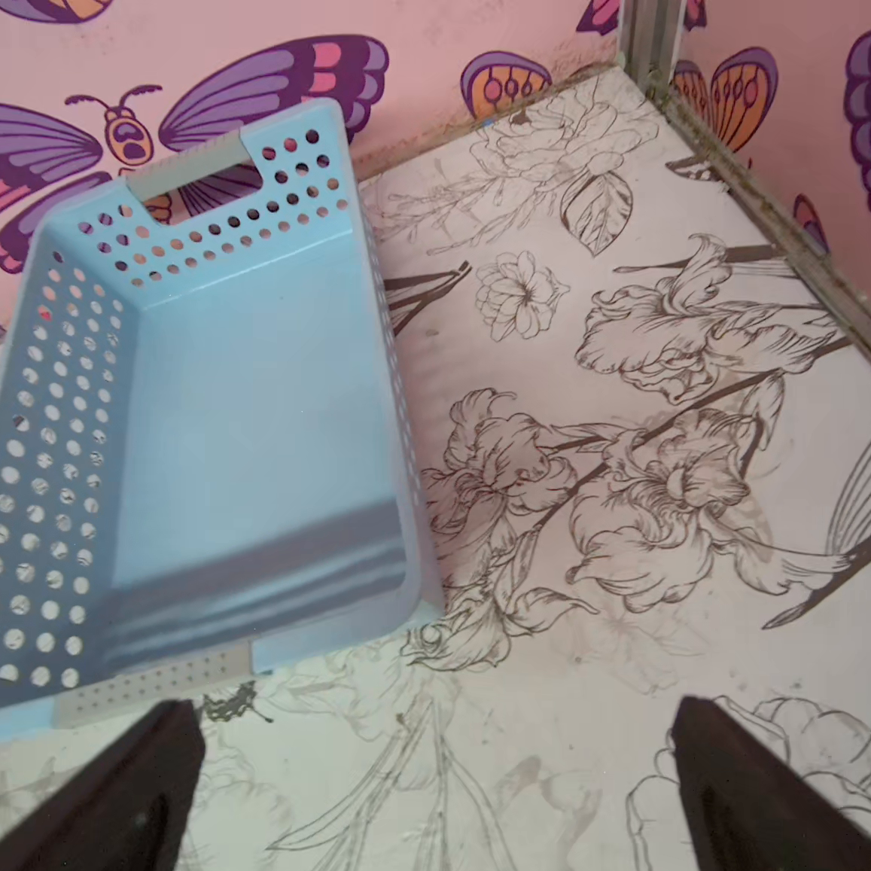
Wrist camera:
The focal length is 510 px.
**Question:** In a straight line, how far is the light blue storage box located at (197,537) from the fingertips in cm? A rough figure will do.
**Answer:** I'd put it at 25 centimeters.

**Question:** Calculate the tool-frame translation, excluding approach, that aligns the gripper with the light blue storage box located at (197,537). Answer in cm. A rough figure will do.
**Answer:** Go 14 centimeters left and 9 centimeters down.

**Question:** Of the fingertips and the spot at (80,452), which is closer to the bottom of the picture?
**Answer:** The fingertips are closer to the bottom edge than the spot at (80,452).

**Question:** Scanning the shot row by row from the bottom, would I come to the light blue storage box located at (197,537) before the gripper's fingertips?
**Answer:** No.

